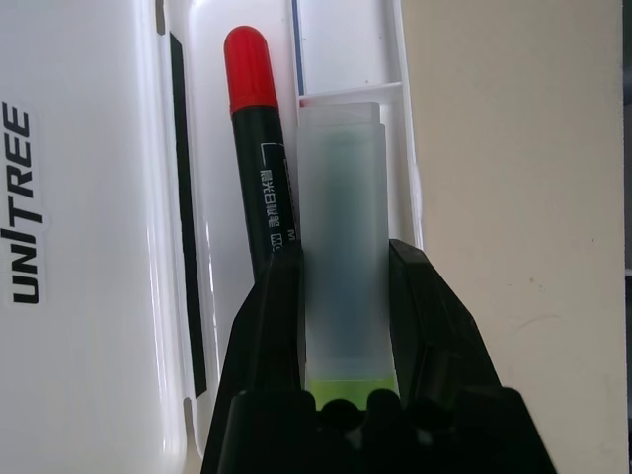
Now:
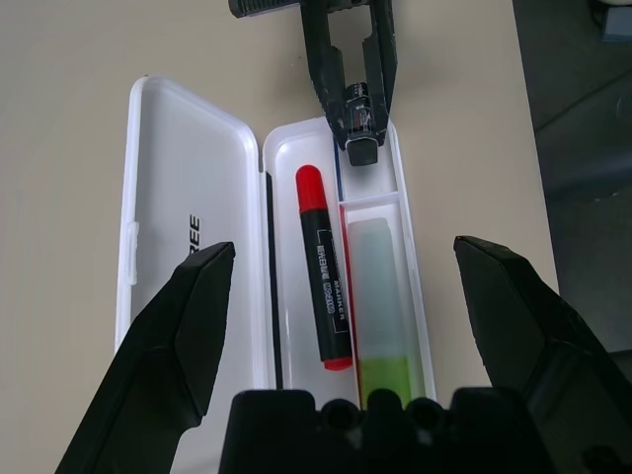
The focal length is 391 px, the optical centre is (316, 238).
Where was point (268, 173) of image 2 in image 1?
[174, 36]
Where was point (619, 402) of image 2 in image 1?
on the gripper
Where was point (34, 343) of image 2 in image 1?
out of view
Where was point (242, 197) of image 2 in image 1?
[127, 77]
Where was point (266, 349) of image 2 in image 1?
[177, 334]
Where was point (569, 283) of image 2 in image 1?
hidden
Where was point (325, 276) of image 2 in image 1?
[273, 223]
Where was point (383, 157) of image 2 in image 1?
[374, 23]
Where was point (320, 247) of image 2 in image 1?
[265, 173]
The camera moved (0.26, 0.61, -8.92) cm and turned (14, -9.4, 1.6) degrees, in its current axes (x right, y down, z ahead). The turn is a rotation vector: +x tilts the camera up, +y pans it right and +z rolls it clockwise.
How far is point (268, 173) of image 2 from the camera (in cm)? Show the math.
Match in image 1: (174, 36)
Lens distortion: small
Without the rotation = (174, 36) rotated by (-14, 9.4, -1.6) degrees = (248, 154)
Shift in x = 248 − 268 = -20 px
Pixels from centre = 248 − 316 = -68 px
Depth = (focal length × move right − pixels from centre × move ahead) ÷ shift = (391 × 0.26 − (-68) × (-8.92)) ÷ (-20) = (101.66 − 606.56) ÷ (-20) = -504.9 ÷ (-20) = 25.2 cm
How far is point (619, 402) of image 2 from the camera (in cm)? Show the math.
Match in image 1: it moves with the camera, so can't triangulate
Depth by eye ≈ 6.3 cm
